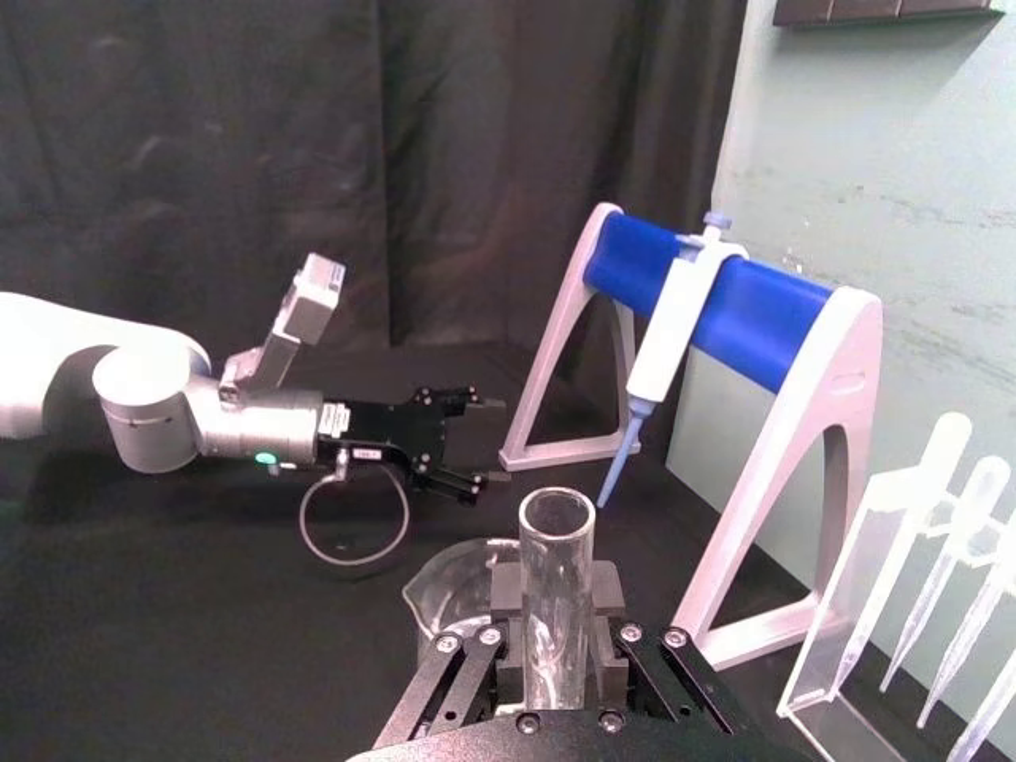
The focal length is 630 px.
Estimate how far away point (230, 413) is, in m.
0.444
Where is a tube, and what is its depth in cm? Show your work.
Position in the image: (556, 515)
Edges: (523, 598), (591, 598)
Size in the image = 591 - 523 = 68 px
Actual size ~ 1.5 cm
Distance from the camera = focal length * actual size / size in the image = 630 * 1.5 / 68 = 13.9 cm
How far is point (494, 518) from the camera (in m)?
0.582
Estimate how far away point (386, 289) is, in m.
0.890
